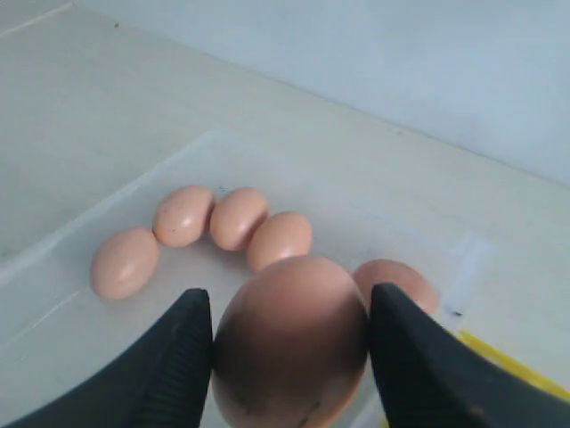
- What's the camera depth reading for the point at <41, 94> (inches)? Roughly is fine. Say it as you would aloud.
- twenty-one inches
- What's the camera depth reading for the brown egg at pixel <290, 358> (inches)? Roughly is fine. Say it as you would aloud.
- four inches
- What's the camera depth reading for the point at <395, 413> (inches)? Roughly is fine. Say it as you would aloud.
- four inches
- What's the camera depth reading for the point at <42, 324> (inches)? Roughly is fine. Say it as you would aloud.
- thirteen inches
- What's the camera depth reading for the point at <540, 357> (inches)? Roughly is fine. Say it as you would aloud.
- twelve inches
